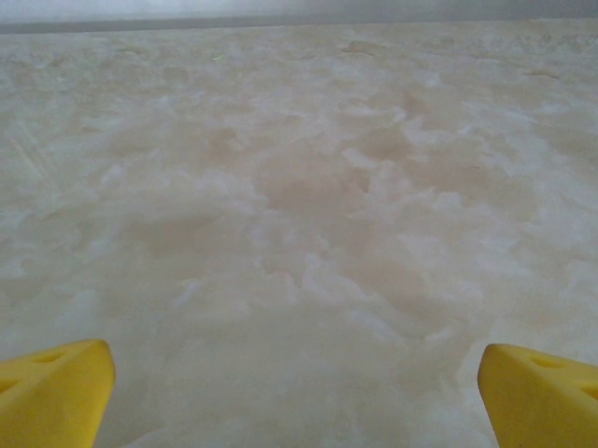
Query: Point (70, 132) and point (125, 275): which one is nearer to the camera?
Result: point (125, 275)
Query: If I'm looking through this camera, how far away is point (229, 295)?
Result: 17.4 centimetres
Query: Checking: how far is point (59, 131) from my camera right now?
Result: 25.8 centimetres
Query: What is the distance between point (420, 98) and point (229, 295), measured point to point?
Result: 21.6 centimetres
